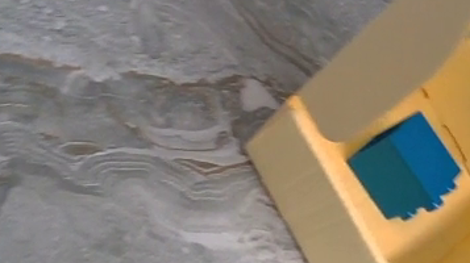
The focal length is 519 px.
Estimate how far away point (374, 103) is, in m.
0.163
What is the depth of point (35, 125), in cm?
19.7
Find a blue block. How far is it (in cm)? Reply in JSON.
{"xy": [403, 166], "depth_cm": 24.5}
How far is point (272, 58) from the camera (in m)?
0.268
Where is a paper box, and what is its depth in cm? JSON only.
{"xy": [344, 248], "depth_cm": 21.2}
